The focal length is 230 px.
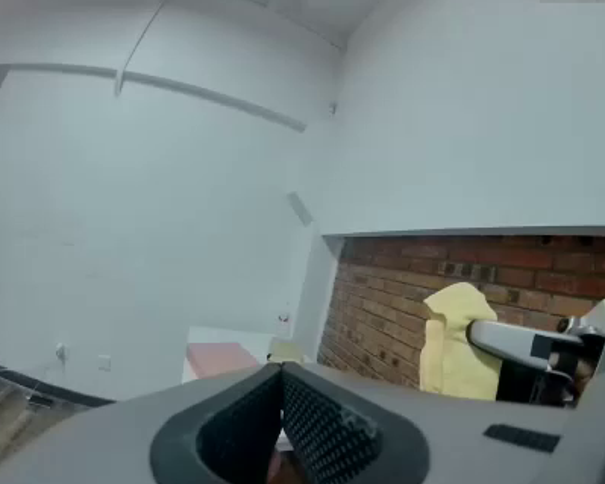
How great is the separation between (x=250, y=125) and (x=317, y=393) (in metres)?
1.591

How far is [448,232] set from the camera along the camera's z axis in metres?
0.736

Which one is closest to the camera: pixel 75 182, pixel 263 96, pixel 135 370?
pixel 75 182

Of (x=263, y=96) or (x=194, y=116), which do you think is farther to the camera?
(x=263, y=96)

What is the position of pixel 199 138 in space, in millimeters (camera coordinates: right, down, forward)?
(-618, -642, 1255)

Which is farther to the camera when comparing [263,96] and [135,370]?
[263,96]

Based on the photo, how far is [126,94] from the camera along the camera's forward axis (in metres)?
1.054

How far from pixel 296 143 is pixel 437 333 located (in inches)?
60.93

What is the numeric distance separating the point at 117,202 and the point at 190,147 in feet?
1.760

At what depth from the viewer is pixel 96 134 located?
98.6cm

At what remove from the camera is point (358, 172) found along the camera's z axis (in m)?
1.221

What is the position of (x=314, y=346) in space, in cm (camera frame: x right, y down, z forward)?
(8.5, 66.6, 137.3)

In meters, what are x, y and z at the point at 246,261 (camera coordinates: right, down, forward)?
(-0.342, 0.120, 1.361)

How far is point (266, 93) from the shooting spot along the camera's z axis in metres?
1.393

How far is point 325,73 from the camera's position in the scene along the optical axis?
1605 mm

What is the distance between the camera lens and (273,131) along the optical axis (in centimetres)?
145.6

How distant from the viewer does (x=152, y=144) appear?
113.7 centimetres

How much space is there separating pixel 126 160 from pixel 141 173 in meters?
0.130

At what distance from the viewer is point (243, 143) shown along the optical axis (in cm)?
137.0

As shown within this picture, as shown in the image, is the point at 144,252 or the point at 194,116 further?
the point at 194,116

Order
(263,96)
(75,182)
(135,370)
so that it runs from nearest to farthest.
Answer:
(75,182), (135,370), (263,96)

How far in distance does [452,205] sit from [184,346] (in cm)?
149.6

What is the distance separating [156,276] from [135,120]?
37.98 inches
